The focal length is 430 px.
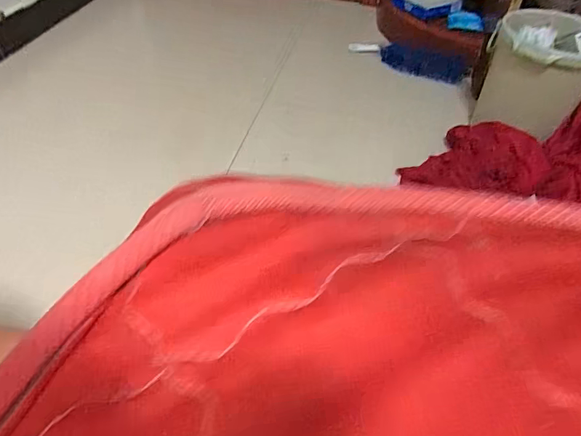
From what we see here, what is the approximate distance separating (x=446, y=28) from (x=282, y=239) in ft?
4.109

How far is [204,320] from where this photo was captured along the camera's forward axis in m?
0.170

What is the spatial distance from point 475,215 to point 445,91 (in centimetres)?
110.4

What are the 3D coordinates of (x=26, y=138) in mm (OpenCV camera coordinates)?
(-861, -260, 1407)

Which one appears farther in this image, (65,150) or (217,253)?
(65,150)

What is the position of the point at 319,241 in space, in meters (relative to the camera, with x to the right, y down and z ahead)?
(0.013, 0.011, 0.196)

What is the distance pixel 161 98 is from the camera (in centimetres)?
146.3

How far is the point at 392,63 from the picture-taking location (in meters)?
1.290

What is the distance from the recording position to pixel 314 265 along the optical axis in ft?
0.610

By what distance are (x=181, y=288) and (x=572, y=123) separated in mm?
1049

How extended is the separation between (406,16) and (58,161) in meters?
1.201

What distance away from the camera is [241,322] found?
0.168 metres

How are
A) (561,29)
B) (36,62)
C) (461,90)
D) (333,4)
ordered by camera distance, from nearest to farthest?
(561,29)
(461,90)
(36,62)
(333,4)

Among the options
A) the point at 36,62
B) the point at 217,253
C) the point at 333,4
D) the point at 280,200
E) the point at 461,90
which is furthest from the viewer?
the point at 333,4

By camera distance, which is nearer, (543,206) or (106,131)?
(543,206)

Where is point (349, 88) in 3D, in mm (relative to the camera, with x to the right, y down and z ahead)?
(179, -393, 1315)

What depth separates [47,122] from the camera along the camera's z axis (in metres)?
1.427

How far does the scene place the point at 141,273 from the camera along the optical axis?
18.3 cm

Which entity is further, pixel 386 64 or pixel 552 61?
pixel 386 64

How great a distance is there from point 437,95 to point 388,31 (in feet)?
0.852

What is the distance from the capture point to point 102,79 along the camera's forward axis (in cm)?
139.7

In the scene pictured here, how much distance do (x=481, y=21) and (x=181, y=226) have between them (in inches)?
50.37

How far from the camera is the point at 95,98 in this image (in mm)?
1424
